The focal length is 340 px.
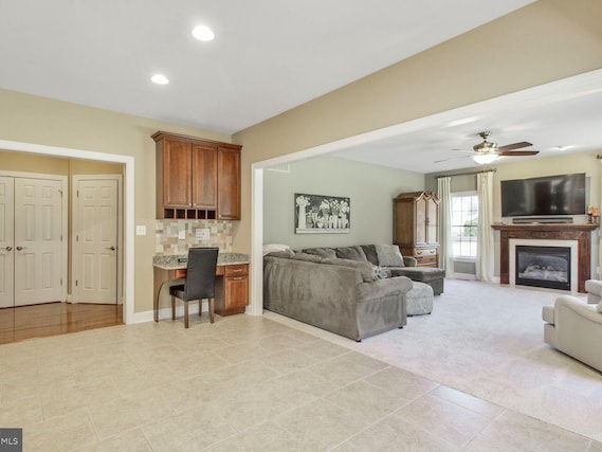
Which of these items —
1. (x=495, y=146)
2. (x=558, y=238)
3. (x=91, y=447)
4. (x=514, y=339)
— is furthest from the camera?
(x=558, y=238)

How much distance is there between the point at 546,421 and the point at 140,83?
14.7 ft

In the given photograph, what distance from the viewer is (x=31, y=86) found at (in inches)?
136

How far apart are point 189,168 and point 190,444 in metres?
3.50

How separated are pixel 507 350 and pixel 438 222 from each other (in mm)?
5515

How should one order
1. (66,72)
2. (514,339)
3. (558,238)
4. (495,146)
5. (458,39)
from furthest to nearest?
(558,238)
(495,146)
(514,339)
(66,72)
(458,39)

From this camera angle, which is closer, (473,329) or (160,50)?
(160,50)

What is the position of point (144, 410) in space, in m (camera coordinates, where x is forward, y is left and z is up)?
(2.36, 1.12, -1.31)

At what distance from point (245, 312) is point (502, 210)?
637cm

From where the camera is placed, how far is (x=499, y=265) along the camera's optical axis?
7.96 m

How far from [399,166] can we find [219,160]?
16.7 feet

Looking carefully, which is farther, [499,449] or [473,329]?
[473,329]

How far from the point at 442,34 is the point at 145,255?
4.18 m

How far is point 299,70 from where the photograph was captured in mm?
3219

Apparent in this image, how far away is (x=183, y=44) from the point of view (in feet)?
8.99

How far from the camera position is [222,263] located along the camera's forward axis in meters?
4.71

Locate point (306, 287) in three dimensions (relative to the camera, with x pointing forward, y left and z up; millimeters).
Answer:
(4518, -65, -821)

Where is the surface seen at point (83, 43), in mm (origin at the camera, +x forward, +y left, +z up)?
(2686, 1781, 1484)

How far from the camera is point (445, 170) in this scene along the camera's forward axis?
29.4ft

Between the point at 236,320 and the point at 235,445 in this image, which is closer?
the point at 235,445

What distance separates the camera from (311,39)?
2.70 metres

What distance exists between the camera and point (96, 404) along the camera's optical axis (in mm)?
2408

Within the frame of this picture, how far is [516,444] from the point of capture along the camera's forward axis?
210cm
